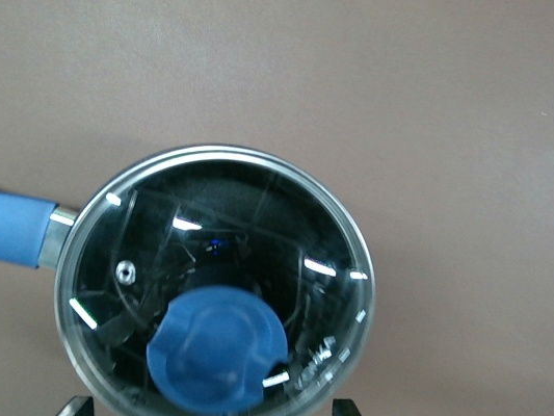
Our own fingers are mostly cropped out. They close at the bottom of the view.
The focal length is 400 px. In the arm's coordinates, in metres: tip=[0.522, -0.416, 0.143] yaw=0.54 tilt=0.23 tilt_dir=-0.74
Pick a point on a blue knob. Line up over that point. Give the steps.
Blue knob: pixel (213, 346)
Where the gripper would land: (214, 389)
Gap right in the image ≈ 0.001 m
Gap up in the image ≈ 0.019 m
Image right, in the arm's axes = (cos(yaw), sin(yaw)) = (cos(0.54), sin(0.54)) = (0.858, 0.514)
Image up, in the arm's axes = (-sin(yaw), cos(yaw)) = (-0.514, 0.858)
Move = gap right * image right + gap up * image up = 0.001 * (0.858, 0.514) + 0.019 * (-0.514, 0.858) = (-0.009, 0.017) m
Goal = tip + move = (0.522, -0.416) + (-0.009, 0.017) = (0.513, -0.399) m
Length of the move = sqrt((-0.009)^2 + 0.017^2) = 0.019 m
Lined up to begin with (within 0.02 m)? 0.019 < 0.02, so yes
